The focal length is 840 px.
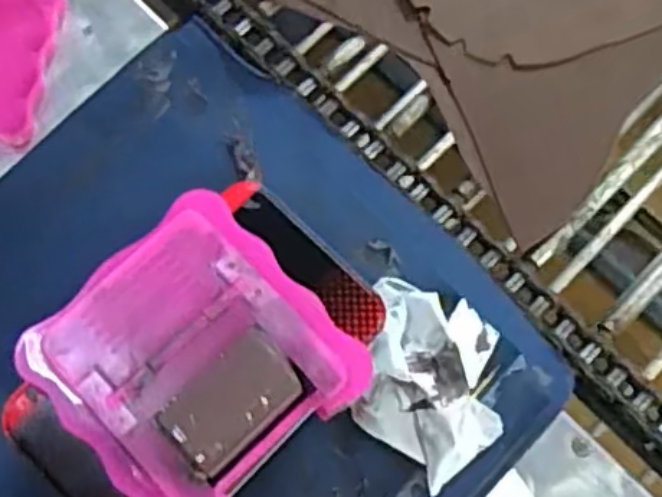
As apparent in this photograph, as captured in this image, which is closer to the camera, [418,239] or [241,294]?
[241,294]

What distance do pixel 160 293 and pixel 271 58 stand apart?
24.2 centimetres

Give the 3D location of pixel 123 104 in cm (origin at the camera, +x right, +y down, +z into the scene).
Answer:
(-12.1, -8.4, 47.6)

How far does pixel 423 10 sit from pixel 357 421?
25.8 cm

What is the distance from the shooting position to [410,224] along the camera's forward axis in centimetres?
49.8

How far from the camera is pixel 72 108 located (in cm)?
47.8

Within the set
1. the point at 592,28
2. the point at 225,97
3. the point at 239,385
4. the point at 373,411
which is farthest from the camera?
the point at 592,28

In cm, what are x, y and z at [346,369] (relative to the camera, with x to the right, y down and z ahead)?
(0.5, 4.7, 33.2)

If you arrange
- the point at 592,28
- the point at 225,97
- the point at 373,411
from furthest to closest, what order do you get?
the point at 592,28, the point at 225,97, the point at 373,411

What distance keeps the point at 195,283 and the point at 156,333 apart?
26mm

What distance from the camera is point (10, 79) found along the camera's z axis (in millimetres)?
467

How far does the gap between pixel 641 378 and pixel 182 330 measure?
0.304m

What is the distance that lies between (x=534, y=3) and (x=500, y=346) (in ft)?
0.712

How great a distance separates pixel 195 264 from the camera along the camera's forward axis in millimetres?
334

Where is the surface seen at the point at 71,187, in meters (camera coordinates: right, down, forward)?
(-0.149, -0.035, 0.464)

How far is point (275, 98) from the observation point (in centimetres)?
50.7

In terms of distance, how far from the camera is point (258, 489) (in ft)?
1.445

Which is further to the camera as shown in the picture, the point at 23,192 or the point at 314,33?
the point at 314,33

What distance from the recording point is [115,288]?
1.077ft

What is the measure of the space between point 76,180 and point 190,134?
71 millimetres

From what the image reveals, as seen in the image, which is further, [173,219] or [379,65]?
[379,65]

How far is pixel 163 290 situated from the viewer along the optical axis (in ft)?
1.080

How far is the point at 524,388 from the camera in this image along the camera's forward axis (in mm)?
476
